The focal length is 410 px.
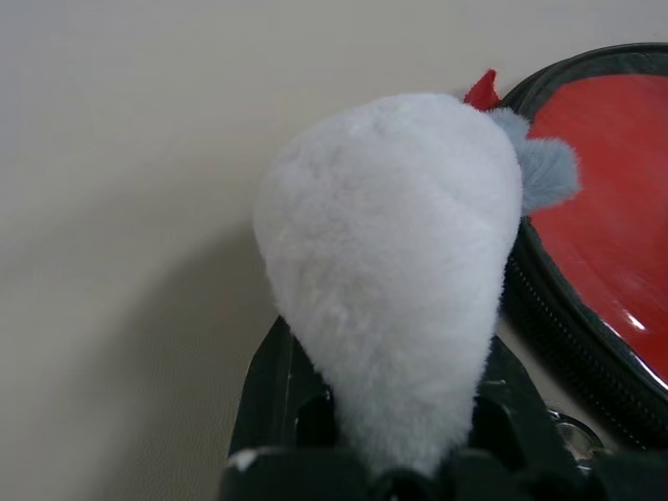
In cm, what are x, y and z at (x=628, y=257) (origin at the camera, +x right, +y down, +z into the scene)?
(9.7, 0.1, 13.6)

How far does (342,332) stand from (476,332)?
0.019 meters

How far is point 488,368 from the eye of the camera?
2.45 inches

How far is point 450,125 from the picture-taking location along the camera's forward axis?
6.7 centimetres

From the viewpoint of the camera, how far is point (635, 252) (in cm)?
13.7

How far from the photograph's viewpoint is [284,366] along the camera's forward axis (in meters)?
0.062

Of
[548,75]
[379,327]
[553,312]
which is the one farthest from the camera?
[548,75]

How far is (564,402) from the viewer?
0.115 meters

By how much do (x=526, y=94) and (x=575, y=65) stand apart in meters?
0.034

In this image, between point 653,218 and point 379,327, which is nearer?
point 379,327

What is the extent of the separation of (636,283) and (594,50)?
0.334 feet

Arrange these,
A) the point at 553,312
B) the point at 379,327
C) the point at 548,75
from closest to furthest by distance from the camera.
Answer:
the point at 379,327
the point at 553,312
the point at 548,75

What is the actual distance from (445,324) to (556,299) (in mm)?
75

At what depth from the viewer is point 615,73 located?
17.2 cm

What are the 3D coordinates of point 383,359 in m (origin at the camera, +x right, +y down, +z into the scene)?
(0.006, 0.014, 0.055)

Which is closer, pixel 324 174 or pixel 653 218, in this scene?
pixel 324 174

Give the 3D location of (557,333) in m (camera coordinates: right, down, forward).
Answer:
(0.062, 0.022, 0.115)

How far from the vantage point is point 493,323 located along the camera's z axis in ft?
0.202

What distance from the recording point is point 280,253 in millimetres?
63

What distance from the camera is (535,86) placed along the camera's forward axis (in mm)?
153

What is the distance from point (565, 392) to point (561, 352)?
0.012 m
